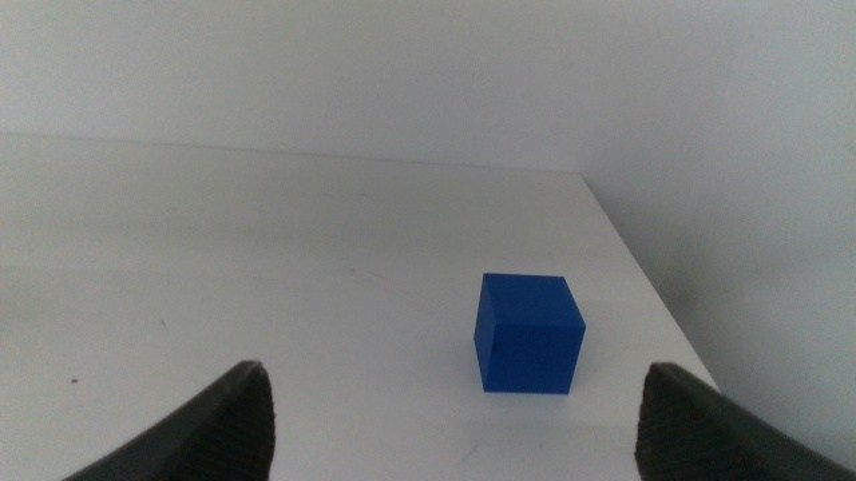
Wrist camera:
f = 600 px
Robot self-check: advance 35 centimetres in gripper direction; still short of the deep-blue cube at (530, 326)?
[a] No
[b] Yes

a

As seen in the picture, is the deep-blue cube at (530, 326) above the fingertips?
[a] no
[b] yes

b

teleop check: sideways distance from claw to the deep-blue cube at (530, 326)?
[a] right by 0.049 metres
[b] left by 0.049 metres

a

